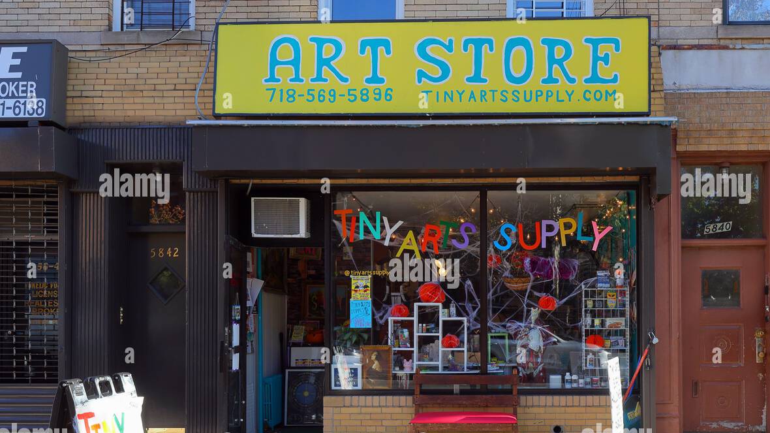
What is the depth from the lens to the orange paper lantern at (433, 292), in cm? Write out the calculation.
Edge pixels: (417, 292), (445, 292)
Actual size across the line of sight ~ 31.2 cm
Apparent size = 445 - 417 = 28 px
Focal length ~ 650 px
Distance from the camera = focal length * actual size / apparent size = 650 * 31.2 / 28 = 724.3 cm
